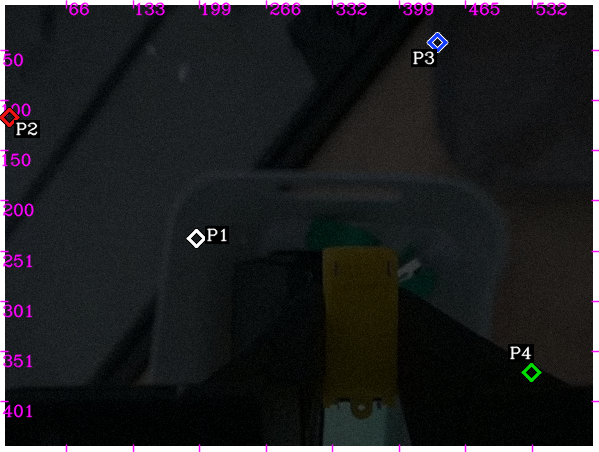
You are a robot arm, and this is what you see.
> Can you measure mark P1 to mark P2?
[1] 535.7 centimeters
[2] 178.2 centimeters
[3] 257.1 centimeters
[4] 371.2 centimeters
2
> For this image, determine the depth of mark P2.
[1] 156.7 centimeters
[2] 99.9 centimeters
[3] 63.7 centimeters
1
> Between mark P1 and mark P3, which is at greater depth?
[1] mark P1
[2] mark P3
2
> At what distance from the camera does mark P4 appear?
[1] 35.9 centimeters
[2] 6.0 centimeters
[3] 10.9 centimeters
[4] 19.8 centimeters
2
